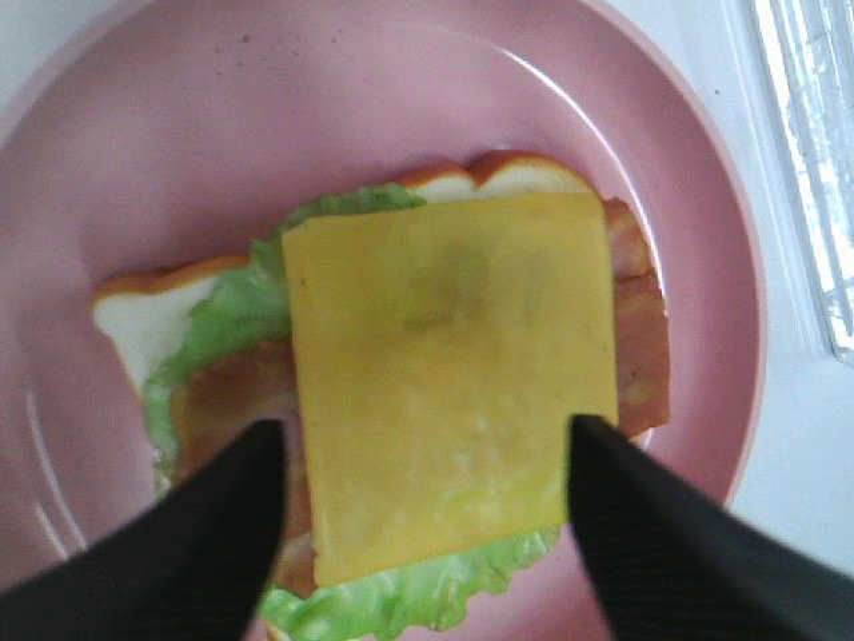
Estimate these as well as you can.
Would rotating the camera to the left push the plate located at (200, 116) further from the centre of view? Answer: no
If the photo were flipped vertically, which side would the plate located at (200, 116) be on, right or left? Answer: left
